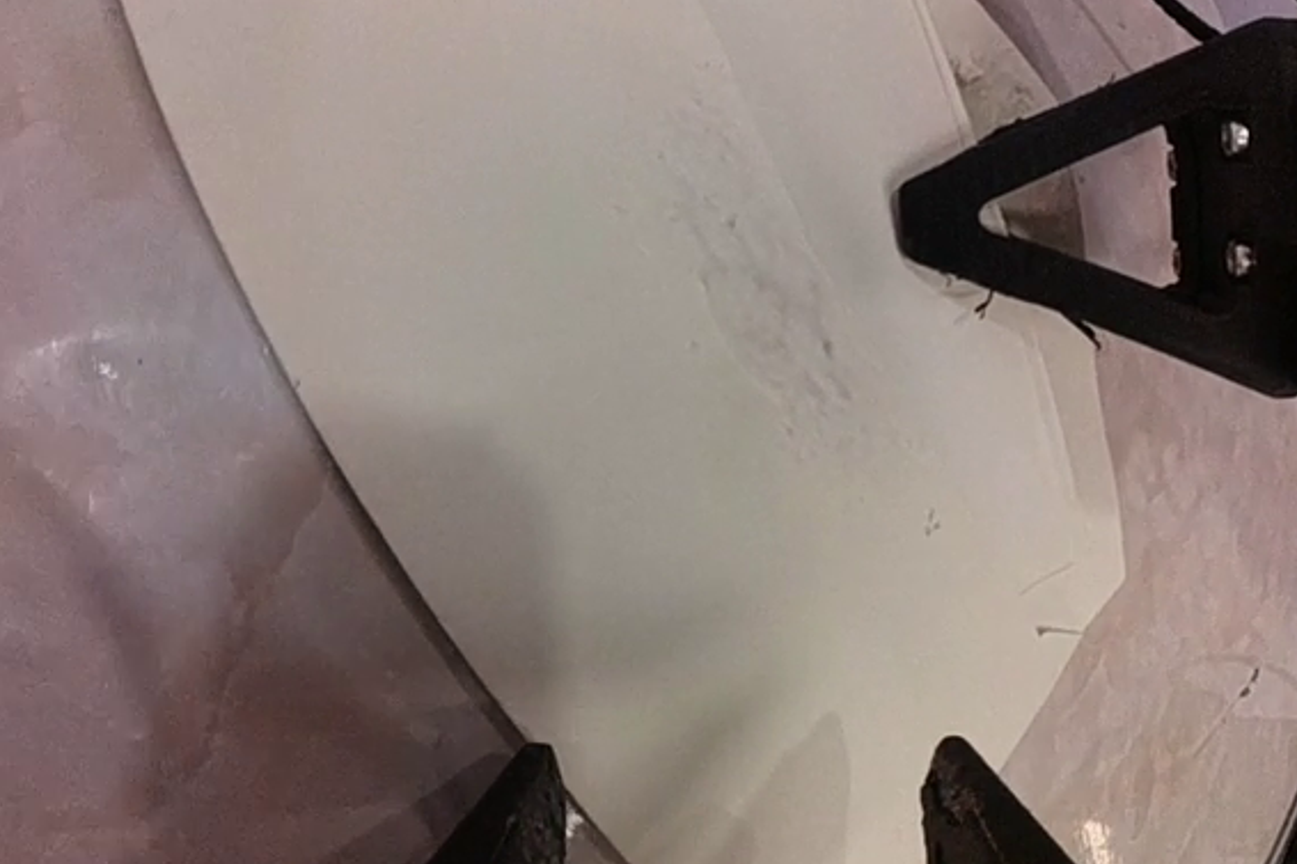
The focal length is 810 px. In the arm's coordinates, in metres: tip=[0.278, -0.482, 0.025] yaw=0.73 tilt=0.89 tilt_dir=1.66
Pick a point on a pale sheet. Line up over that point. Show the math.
Pale sheet: pixel (734, 519)
Where the gripper would land: (678, 756)
Offset right in the image ≈ 0.009 m
Offset up in the image ≈ 0.035 m
Image right, in the arm's axes = (cos(yaw), sin(yaw)) = (cos(0.73), sin(0.73)) = (0.745, 0.667)
Image up, in the arm's axes = (-sin(yaw), cos(yaw)) = (-0.667, 0.745)
Move = offset right × image right + offset up × image up = 0.009 × (0.745, 0.667) + 0.035 × (-0.667, 0.745) = (-0.017, 0.032) m
New position = tip + move = (0.278, -0.482) + (-0.017, 0.032) = (0.261, -0.450) m
Distance to move = √((-0.017)² + 0.032²) = 0.036 m
Lined up already (within 0.02 m)? 0.036 ≥ 0.02, so no
